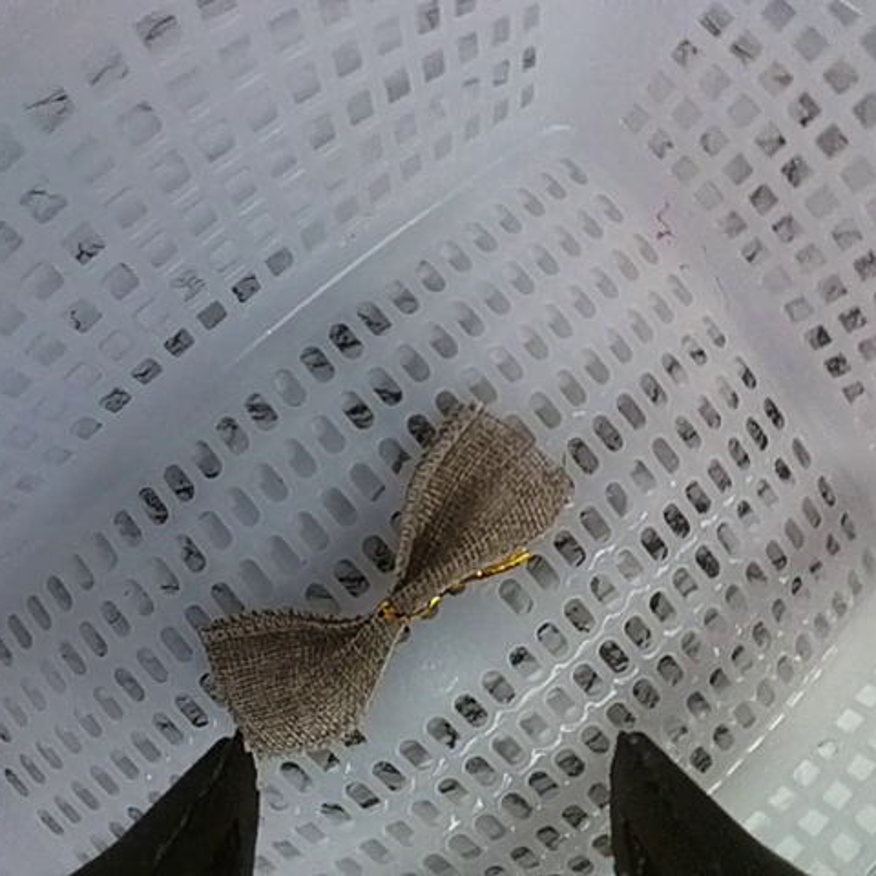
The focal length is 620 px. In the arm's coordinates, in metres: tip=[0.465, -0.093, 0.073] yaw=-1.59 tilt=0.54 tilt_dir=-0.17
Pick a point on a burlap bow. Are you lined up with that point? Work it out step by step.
Burlap bow: at (294, 674)
Where the gripper would land: (411, 678)
Error right in the picture ~ -0.029 m
Error up in the picture ~ 0.003 m
Picture right, in the arm's axes = (cos(yaw), sin(yaw)) = (cos(-1.59), sin(-1.59)) = (-0.019, -1.000)
Picture up, in the arm's axes = (-sin(yaw), cos(yaw)) = (1.000, -0.019)
Move = error right * picture right + error up * picture up = -0.029 * (-0.019, -1.000) + 0.003 * (1.000, -0.019) = (0.004, 0.029) m
Goal = tip + move = (0.465, -0.093) + (0.004, 0.029) = (0.469, -0.064) m
Length of the move = sqrt(0.004**2 + 0.029**2) = 0.029 m
Lined up (within 0.02 m)? 0.029 >= 0.02, so no
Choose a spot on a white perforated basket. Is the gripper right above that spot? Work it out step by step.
White perforated basket: at (181, 260)
Where the gripper would land: (411, 678)
Error right in the picture ~ -0.050 m
Error up in the picture ~ 0.096 m
Picture right, in the arm's axes = (cos(yaw), sin(yaw)) = (cos(-1.59), sin(-1.59)) = (-0.019, -1.000)
Picture up, in the arm's axes = (-sin(yaw), cos(yaw)) = (1.000, -0.019)
Move = error right * picture right + error up * picture up = -0.050 * (-0.019, -1.000) + 0.096 * (1.000, -0.019) = (0.097, 0.048) m
Goal = tip + move = (0.465, -0.093) + (0.097, 0.048) = (0.562, -0.045) m
Length of the move = sqrt(0.097**2 + 0.048**2) = 0.108 m
Lined up (within 0.02 m)? 0.108 >= 0.02, so no
